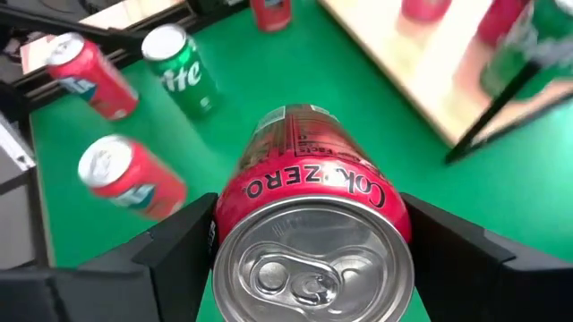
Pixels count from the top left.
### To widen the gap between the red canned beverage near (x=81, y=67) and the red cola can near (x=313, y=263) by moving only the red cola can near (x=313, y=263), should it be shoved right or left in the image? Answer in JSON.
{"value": "right"}

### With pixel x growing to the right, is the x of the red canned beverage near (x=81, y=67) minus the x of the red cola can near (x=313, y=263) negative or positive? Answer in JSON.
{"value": "negative"}

